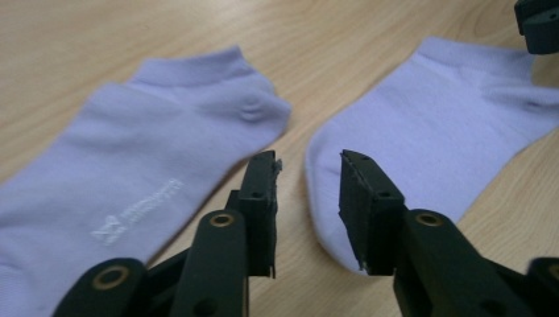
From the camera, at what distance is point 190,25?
0.19 metres

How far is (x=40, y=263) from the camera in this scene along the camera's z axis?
121mm

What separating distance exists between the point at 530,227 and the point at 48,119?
26.4 cm

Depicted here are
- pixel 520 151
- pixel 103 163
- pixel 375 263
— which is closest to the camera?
pixel 375 263

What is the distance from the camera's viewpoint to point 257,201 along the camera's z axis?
0.249 ft

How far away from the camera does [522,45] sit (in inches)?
7.95

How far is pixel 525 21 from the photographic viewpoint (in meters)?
0.16

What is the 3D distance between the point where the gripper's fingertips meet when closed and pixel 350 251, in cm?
4.6

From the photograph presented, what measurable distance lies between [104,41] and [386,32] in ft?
0.62

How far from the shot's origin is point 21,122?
15.6cm

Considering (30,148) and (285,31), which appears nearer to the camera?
(30,148)

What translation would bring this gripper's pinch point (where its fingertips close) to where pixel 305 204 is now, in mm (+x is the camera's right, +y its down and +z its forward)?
(3, 15, 32)

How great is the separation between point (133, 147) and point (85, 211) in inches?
1.45

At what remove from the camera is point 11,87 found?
165mm

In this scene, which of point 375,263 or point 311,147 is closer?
point 375,263

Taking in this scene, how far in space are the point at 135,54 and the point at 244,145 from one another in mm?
99

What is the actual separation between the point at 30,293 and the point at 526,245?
227 mm

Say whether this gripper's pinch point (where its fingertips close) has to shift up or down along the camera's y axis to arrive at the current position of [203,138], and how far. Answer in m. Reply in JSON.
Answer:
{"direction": "up", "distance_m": 0.018}

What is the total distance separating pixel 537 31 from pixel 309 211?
0.516 feet

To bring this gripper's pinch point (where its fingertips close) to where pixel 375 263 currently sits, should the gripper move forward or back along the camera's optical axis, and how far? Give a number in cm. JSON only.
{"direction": "back", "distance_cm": 3.6}

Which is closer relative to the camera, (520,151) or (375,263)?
(375,263)

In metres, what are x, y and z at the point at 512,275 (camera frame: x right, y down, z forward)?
(0.050, 0.025, 0.061)

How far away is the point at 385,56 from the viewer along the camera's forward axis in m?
0.19

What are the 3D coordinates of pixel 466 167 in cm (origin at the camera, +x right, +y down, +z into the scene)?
(10.3, 0.5, 15.7)

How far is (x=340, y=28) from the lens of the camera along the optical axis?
201 millimetres

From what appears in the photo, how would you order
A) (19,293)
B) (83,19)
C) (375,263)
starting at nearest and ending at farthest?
1. (375,263)
2. (19,293)
3. (83,19)

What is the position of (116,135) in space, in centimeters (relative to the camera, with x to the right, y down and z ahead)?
(-8.3, -1.2, 14.5)
